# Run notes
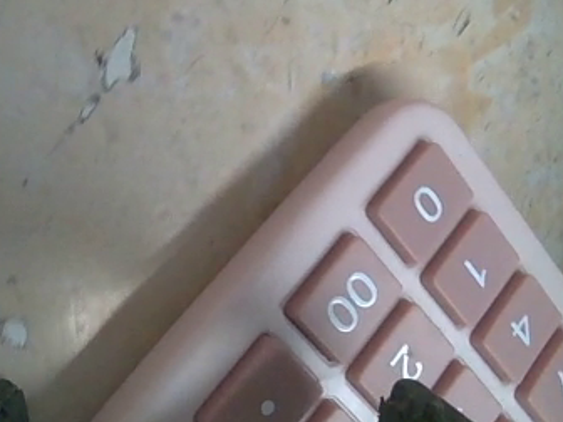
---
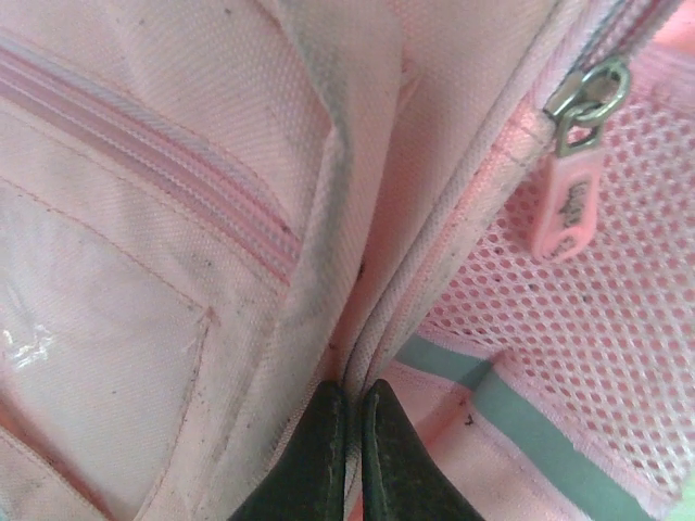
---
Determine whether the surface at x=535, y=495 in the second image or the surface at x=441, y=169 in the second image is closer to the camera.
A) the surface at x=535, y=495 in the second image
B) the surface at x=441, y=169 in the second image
B) the surface at x=441, y=169 in the second image
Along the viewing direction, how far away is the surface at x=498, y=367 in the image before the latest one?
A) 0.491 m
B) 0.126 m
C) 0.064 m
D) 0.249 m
B) 0.126 m
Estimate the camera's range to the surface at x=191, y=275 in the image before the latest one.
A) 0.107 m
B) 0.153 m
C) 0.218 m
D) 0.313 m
A) 0.107 m
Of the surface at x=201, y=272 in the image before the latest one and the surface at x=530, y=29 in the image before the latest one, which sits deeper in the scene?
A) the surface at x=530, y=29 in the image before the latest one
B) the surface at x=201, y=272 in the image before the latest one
A) the surface at x=530, y=29 in the image before the latest one
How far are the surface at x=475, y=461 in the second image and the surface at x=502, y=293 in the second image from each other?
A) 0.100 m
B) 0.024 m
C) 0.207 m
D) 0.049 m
D) 0.049 m
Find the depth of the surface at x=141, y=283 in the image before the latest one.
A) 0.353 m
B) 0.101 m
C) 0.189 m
B) 0.101 m
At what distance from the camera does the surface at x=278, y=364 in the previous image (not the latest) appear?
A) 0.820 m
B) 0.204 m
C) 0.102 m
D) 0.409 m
C) 0.102 m
